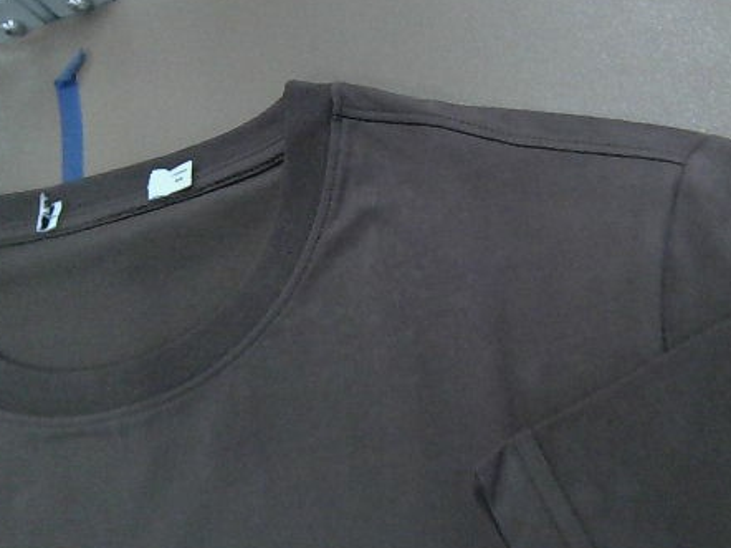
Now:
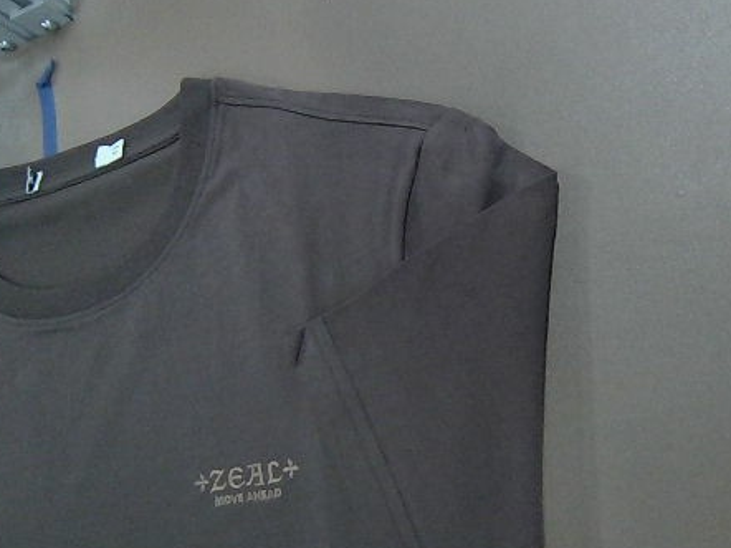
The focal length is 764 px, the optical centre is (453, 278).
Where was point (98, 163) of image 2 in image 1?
[152, 192]
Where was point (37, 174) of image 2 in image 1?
[54, 205]
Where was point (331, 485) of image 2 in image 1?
out of view
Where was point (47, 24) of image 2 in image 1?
[77, 0]
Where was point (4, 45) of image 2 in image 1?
[10, 26]
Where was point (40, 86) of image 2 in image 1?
[60, 85]
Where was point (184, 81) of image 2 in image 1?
[288, 85]
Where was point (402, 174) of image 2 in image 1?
[644, 224]
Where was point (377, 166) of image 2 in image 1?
[601, 211]
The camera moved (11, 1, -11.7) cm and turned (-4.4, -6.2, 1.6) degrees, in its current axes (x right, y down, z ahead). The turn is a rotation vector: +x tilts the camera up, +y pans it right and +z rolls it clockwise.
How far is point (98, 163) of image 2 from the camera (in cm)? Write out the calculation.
Same point in image 1: (152, 192)
Lens distortion: small
Corrected for the turn = (152, 192) rotated by (4.4, 6.2, -1.6) degrees = (238, 143)
Parallax in x = 238 - 98 = 140 px
Pixels from centre = 238 - 453 = -215 px
Depth = (focal length * move right - pixels from centre * move ahead) / parallax = (764 * 11 - (-215) * (-11.7)) / 140 = (8404 - 2515.5) / 140 = 5888.5 / 140 = 42.1 cm
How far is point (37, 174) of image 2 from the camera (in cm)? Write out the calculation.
Same point in image 1: (54, 205)
Lens distortion: small
Corrected for the turn = (54, 205) rotated by (4.4, 6.2, -1.6) degrees = (148, 160)
Parallax in x = 148 - 37 = 111 px
Pixels from centre = 148 - 453 = -305 px
Depth = (focal length * move right - pixels from centre * move ahead) / parallax = (764 * 11 - (-305) * (-11.7)) / 111 = (8404 - 3568.5) / 111 = 4835.5 / 111 = 43.6 cm
